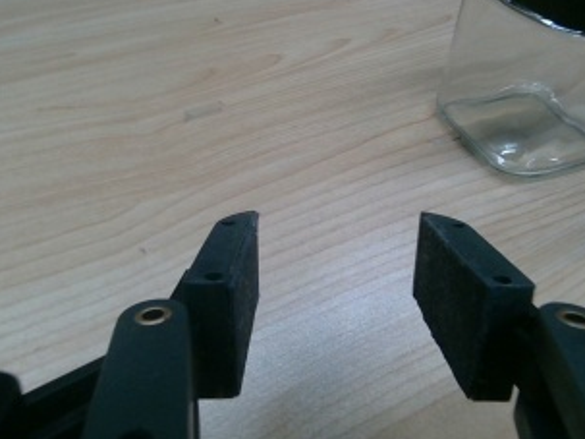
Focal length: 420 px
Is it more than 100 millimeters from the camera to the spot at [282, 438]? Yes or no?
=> yes
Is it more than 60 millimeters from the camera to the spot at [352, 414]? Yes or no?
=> yes
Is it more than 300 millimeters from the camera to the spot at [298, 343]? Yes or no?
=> no
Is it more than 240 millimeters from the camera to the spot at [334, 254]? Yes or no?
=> no
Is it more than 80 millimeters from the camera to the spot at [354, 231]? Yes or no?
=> yes
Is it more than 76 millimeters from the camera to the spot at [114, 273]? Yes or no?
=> yes
